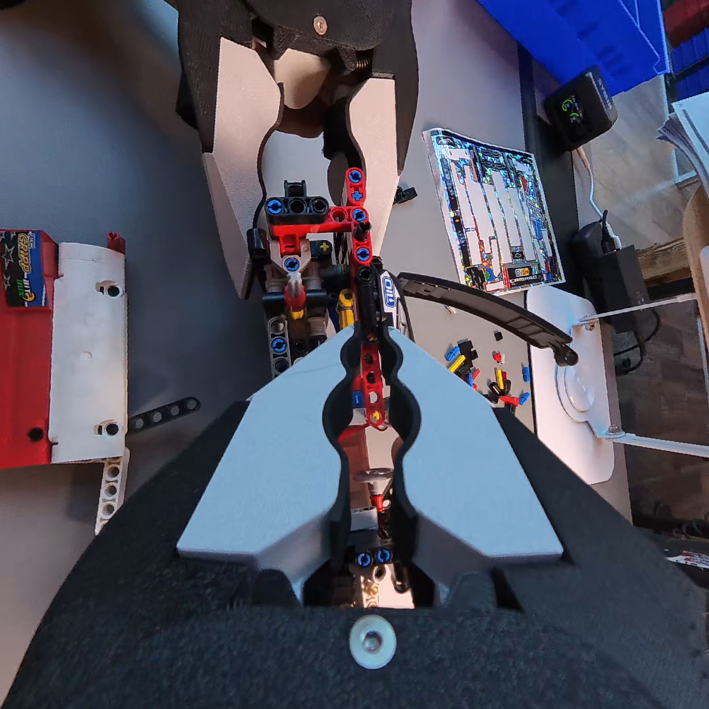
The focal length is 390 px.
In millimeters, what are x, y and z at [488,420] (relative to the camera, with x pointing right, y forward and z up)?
(31, 89, -15)

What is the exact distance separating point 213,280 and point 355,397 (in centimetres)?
13.0

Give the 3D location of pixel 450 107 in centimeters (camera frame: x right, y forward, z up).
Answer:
(9.8, 39.6, 24.6)

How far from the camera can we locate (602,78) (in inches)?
19.16

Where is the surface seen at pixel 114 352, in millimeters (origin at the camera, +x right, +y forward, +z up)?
(-108, 186, 0)

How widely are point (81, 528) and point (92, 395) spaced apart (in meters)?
0.063

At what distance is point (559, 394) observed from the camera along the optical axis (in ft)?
1.380

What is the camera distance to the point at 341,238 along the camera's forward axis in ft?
0.556

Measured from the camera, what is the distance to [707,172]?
0.291 metres

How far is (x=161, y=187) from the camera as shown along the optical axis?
0.752 feet

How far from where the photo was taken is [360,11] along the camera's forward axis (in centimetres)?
16.8

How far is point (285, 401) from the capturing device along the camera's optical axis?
0.317 feet

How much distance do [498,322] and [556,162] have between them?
17.78 inches

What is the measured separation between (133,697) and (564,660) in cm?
5.1

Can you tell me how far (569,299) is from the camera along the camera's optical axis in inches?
18.38

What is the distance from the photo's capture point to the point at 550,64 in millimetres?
523
